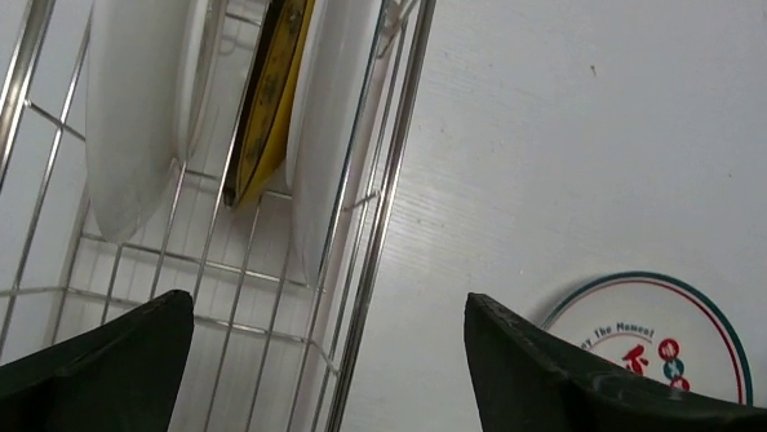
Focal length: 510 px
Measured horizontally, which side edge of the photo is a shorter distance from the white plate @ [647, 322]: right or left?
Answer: right
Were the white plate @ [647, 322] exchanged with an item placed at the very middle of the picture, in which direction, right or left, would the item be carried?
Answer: right
